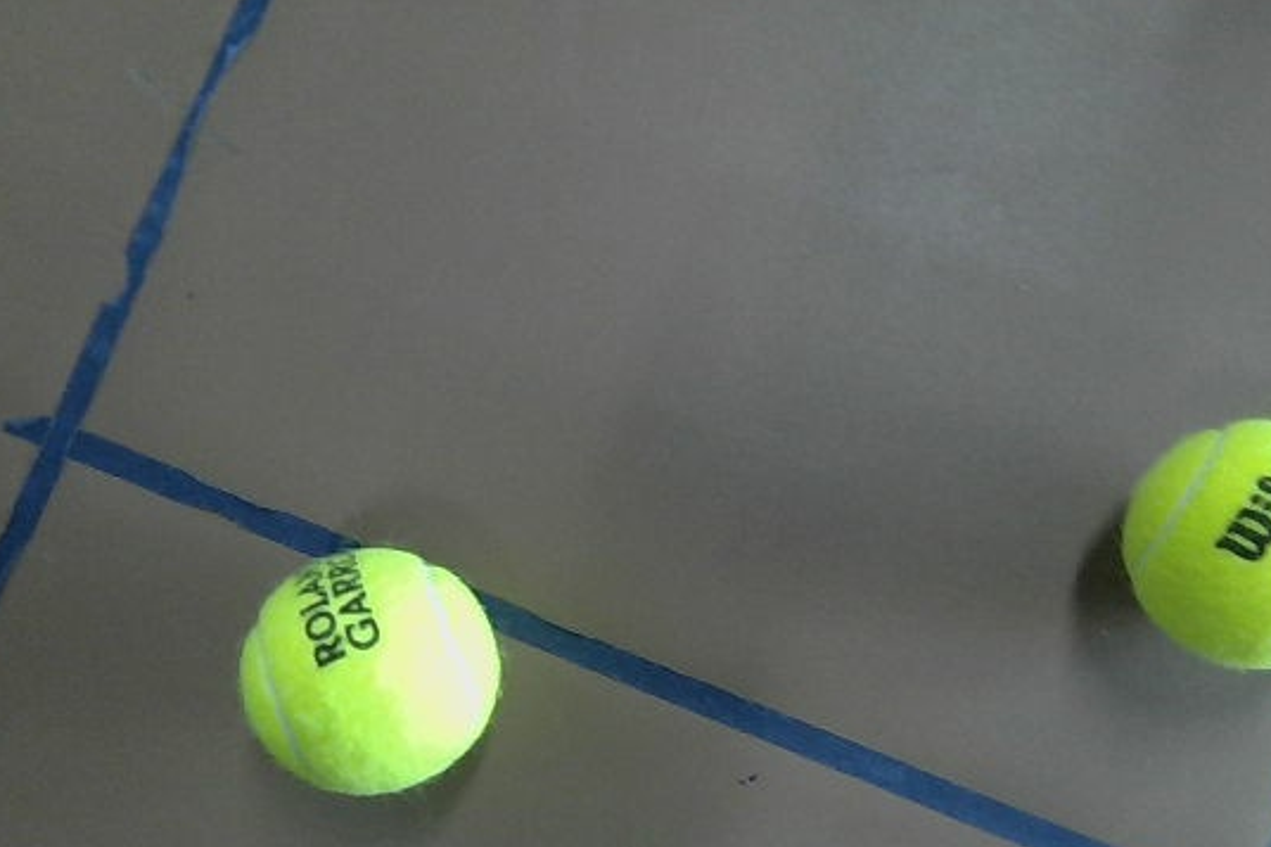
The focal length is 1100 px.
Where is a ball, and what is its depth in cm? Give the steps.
Location: (368, 656)
Endpoints: (240, 671), (499, 671)
Size in the image = 499 − 240 = 259 px
Actual size ≈ 6.7 cm
Depth = focal length × actual size ÷ size in the image = 1100 × 6.7 ÷ 259 = 28.5 cm
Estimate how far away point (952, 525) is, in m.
0.34
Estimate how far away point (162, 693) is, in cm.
34.5
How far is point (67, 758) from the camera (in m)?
0.34
